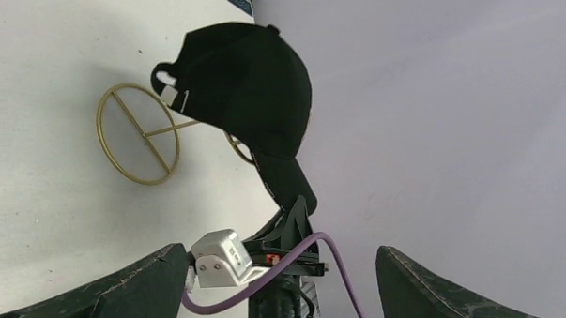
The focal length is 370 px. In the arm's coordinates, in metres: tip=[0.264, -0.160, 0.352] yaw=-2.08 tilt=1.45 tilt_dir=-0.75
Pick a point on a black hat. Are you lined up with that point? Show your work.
Black hat: at (242, 83)
Going straight down, the gripper lands: left of the image
Offset right in the image: about 0.123 m
Offset up in the image: about 0.241 m
Image right, in the arm's axes = (cos(yaw), sin(yaw)) = (cos(-2.08), sin(-2.08)) = (-0.487, -0.873)
Image up, in the arm's axes = (-sin(yaw), cos(yaw)) = (0.873, -0.487)
Move = offset right * image right + offset up * image up = 0.123 * (-0.487, -0.873) + 0.241 * (0.873, -0.487) = (0.150, -0.225) m
Target = tip + move = (0.264, -0.160) + (0.150, -0.225) = (0.414, -0.385) m
Length of the move = sqrt(0.150^2 + (-0.225)^2) = 0.270 m
Lined up (within 0.02 m)? 0.270 >= 0.02, so no
